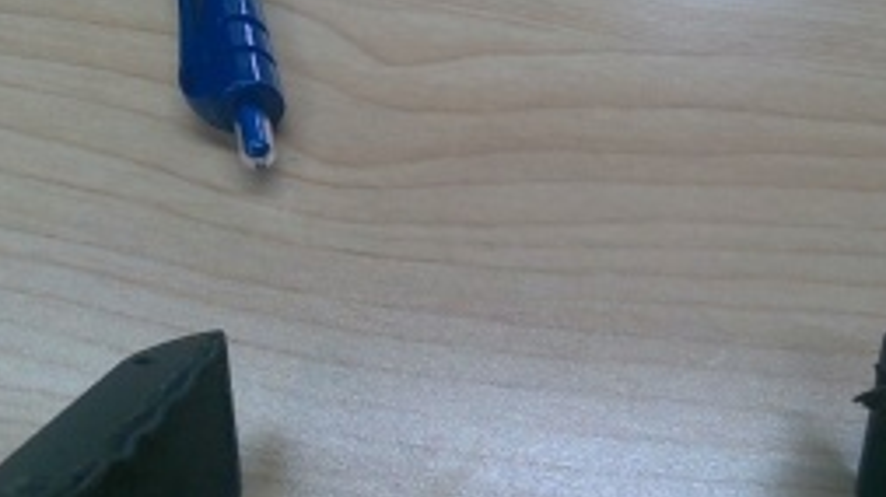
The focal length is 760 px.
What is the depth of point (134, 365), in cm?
8.0
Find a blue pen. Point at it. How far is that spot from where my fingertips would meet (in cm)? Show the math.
Where the fingertips would meet: at (541, 386), depth ≈ 11.2 cm
Blue pen: at (229, 64), depth ≈ 12.5 cm
Ahead = object depth − fingertip depth = 12.5 − 11.2 = 1.3 cm
Right of the fingertips ≈ -5.0 cm
Down from the fingertips ≈ -5.2 cm
Total distance = √(ahead² + right² + down²) = √(1.3² + (-5.0)² + (-5.2)²) = 7.3 cm
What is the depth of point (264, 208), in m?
0.124
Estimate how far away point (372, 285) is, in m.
0.117
